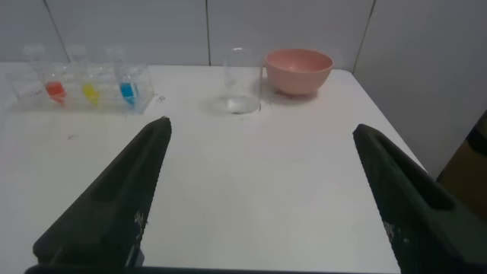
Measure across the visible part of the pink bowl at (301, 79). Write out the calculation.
Actual span ≈ 12.5 cm
Edges: (267, 71), (329, 71)
Apparent span = 329 - 267 = 62 px
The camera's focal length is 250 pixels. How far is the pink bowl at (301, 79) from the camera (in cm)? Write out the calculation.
Depth = focal length × actual span / apparent span = 250 × 12.5 / 62 = 50.4 cm
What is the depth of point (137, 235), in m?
0.084
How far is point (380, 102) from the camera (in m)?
0.738
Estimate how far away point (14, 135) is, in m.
0.437
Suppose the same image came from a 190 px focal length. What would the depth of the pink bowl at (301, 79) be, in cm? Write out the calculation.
Depth = focal length × actual span / apparent span = 190 × 12.5 / 62 = 38.3 cm
